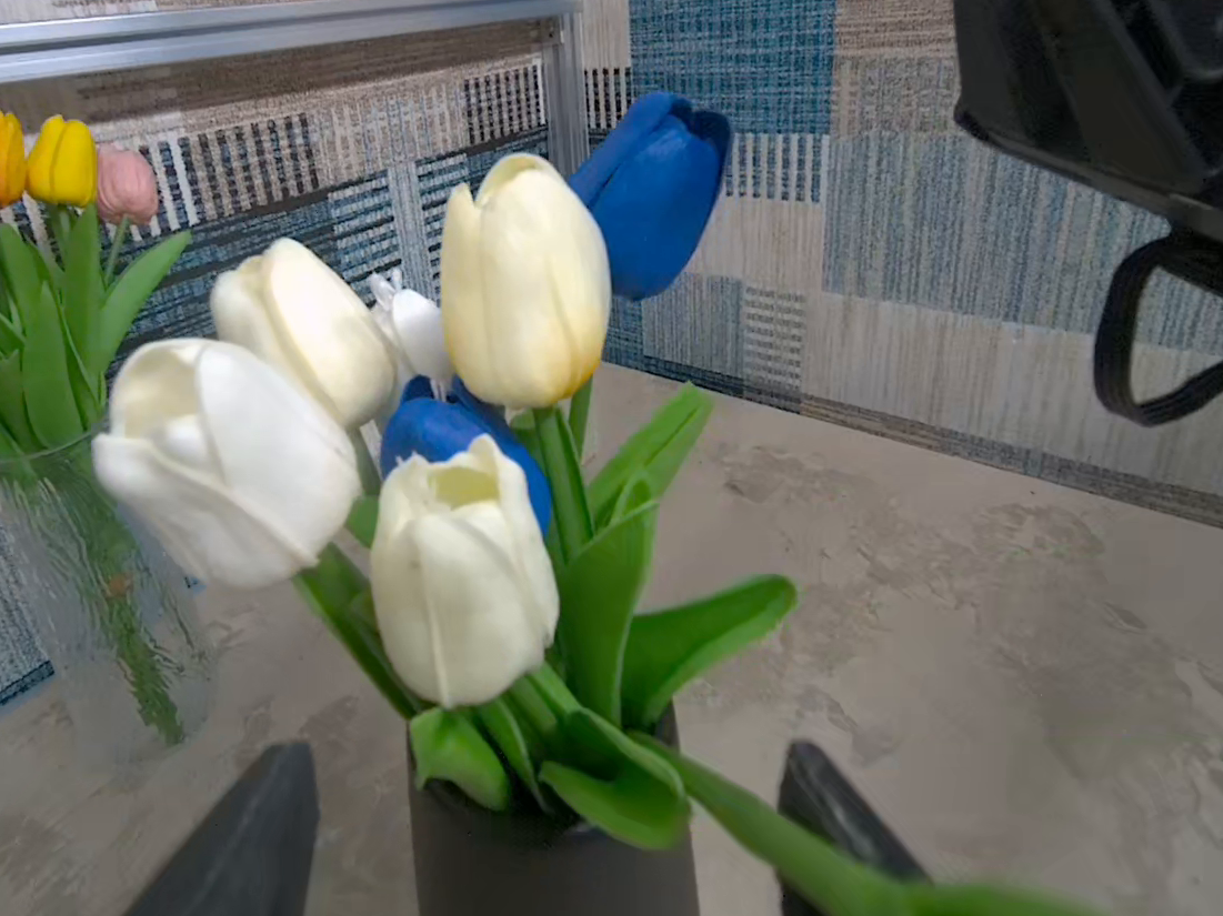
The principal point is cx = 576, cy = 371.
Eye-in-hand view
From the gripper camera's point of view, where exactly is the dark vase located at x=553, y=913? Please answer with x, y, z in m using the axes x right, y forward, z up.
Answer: (0.004, 0.176, -0.123)
